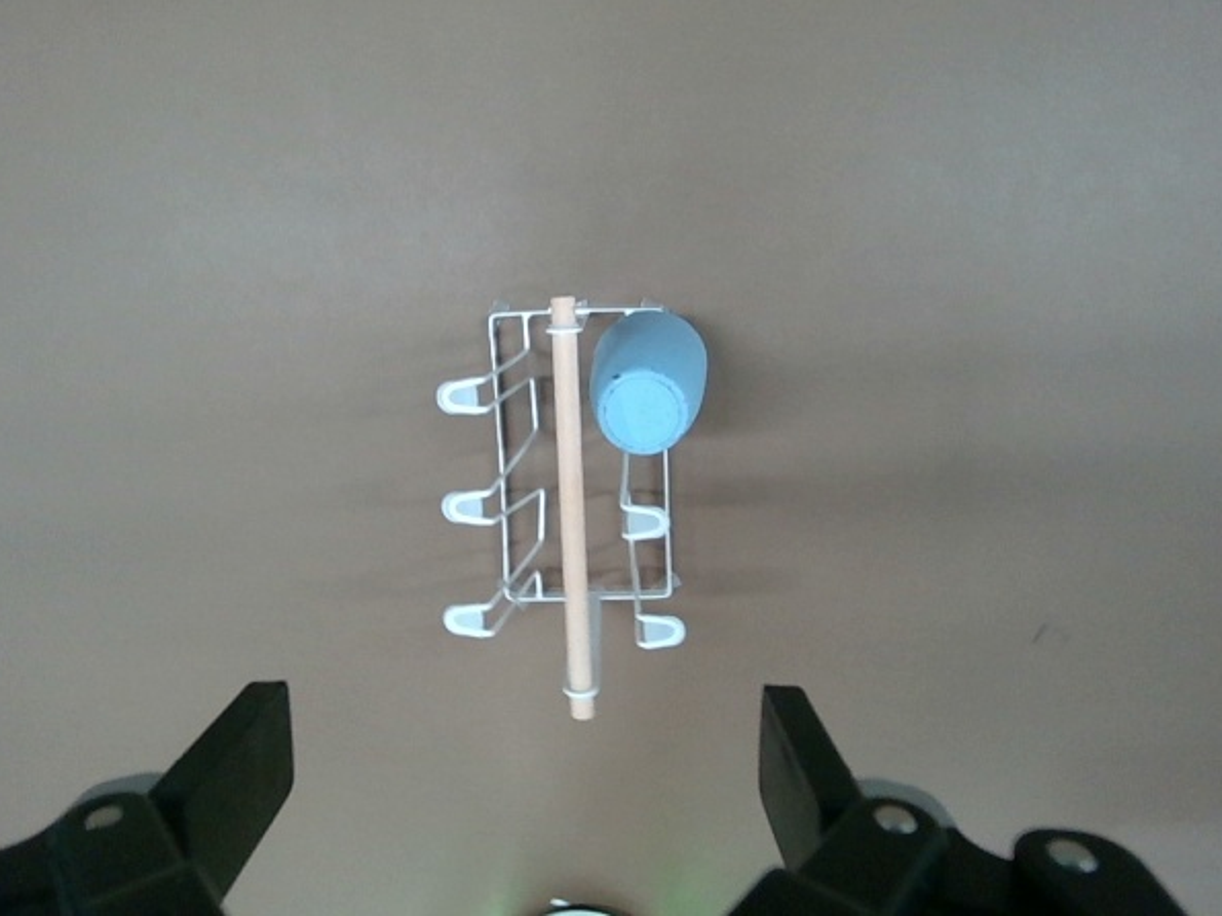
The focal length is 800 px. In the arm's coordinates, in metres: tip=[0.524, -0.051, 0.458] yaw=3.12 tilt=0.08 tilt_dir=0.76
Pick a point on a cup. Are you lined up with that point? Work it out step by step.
Cup: pixel (650, 385)
Going straight down, the gripper lands at: (596, 425)
Gap right in the image: about 0.036 m
Gap up in the image: about 0.045 m
Image right, in the arm's axes = (cos(yaw), sin(yaw)) = (cos(3.12), sin(3.12)) = (-1.000, 0.022)
Image up, in the arm's axes = (-sin(yaw), cos(yaw)) = (-0.022, -1.000)
Move = gap right * image right + gap up * image up = 0.036 * (-1.000, 0.022) + 0.045 * (-0.022, -1.000) = (-0.037, -0.044) m
New position = tip + move = (0.524, -0.051) + (-0.037, -0.044) = (0.487, -0.095) m
Distance to move = sqrt((-0.037)^2 + (-0.044)^2) = 0.057 m
Lined up (within 0.02 m)? 0.057 >= 0.02, so no
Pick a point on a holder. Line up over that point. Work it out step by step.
Holder: pixel (569, 526)
Going straight down, the gripper lands at: (596, 425)
Gap right in the image: about -0.010 m
Gap up in the image: about -0.035 m
Image right, in the arm's axes = (cos(yaw), sin(yaw)) = (cos(3.12), sin(3.12)) = (-1.000, 0.022)
Image up, in the arm's axes = (-sin(yaw), cos(yaw)) = (-0.022, -1.000)
Move = gap right * image right + gap up * image up = -0.010 * (-1.000, 0.022) + (-0.035) * (-0.022, -1.000) = (0.011, 0.035) m
New position = tip + move = (0.524, -0.051) + (0.011, 0.035) = (0.535, -0.016) m
Distance to move = sqrt(0.011^2 + 0.035^2) = 0.037 m
Lined up before moving (within 0.02 m)? 0.037 >= 0.02, so no
